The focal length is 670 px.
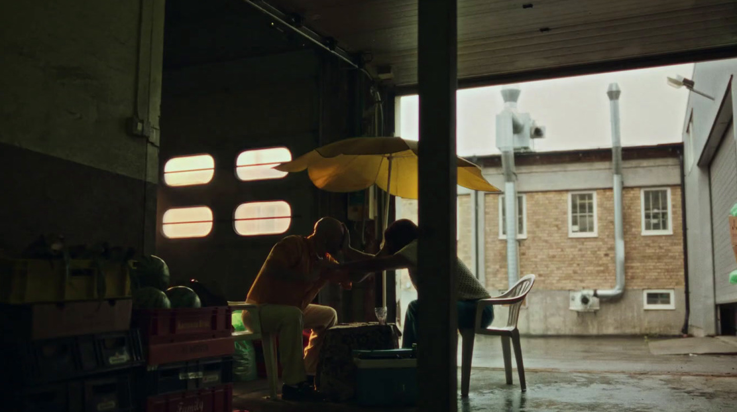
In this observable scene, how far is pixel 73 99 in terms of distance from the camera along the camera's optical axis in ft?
13.5

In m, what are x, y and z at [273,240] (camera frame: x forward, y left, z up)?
(8.17, 1.14, -0.42)

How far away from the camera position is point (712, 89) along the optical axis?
1415 cm

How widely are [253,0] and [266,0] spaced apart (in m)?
0.25

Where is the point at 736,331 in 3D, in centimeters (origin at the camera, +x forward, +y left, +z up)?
(1492, -843, -286)

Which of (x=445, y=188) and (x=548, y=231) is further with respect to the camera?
(x=548, y=231)

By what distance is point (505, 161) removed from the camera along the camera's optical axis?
19.4 meters

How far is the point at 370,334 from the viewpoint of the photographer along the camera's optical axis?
5.77m

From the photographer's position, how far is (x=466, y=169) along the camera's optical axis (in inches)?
251

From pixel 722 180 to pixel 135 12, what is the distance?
1302 cm

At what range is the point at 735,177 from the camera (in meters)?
12.1

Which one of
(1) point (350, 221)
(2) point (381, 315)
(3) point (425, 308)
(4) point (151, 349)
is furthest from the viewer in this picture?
(1) point (350, 221)

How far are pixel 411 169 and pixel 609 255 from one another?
13.7 meters

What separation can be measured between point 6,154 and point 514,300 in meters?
4.19

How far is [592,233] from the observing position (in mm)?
19184

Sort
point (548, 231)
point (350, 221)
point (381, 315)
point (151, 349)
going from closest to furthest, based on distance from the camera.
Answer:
point (151, 349) < point (381, 315) < point (350, 221) < point (548, 231)

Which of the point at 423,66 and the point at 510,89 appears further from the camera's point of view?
the point at 510,89

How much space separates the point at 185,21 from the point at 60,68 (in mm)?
4694

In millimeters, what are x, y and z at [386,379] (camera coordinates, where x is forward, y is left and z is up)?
(5301, -147, -1381)

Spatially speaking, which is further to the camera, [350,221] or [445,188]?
[350,221]

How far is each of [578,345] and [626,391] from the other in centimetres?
799

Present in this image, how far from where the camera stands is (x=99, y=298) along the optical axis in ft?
10.9

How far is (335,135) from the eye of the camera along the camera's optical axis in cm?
836
